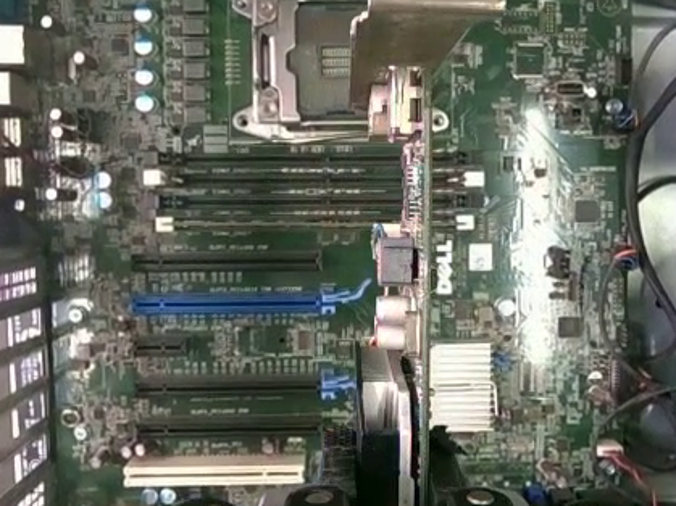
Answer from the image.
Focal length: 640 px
Is the camera closer to the gpu @ (389, 472) than to the motherboard @ (555, 182)?
=> Yes
Next, the distance between the motherboard @ (555, 182) and pixel (559, 432).
=> Between the motherboard @ (555, 182) and pixel (559, 432), the distance is 126 mm.
How far is pixel (584, 16) from where the picture was taken?
=> From the lens, pixel (584, 16) is about 304 mm away.
Range to pixel (137, 400)?
=> The distance from the camera to pixel (137, 400) is 315 mm.
Depth reading at pixel (559, 432)?
=> In this image, the depth of pixel (559, 432) is roughly 316 mm.
